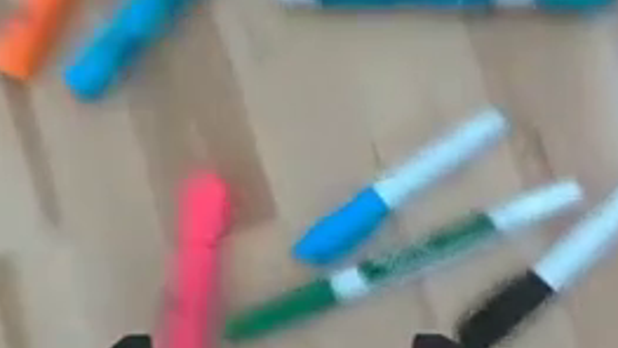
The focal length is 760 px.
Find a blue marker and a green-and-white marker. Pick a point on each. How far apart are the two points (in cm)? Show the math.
Blue marker: at (146, 15), depth: about 30.5 cm
Green-and-white marker: at (548, 201), depth: about 26.2 cm
Gap across the image: about 16.1 cm
Depth gap = 30.5 - 26.2 = 4.3 cm
Total distance = sqrt(gap across the image^2 + depth gap^2) = sqrt(16.1^2 + 4.3^2) = 16.7 cm
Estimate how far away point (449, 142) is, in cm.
27.3
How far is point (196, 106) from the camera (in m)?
0.312
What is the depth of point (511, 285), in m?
0.265
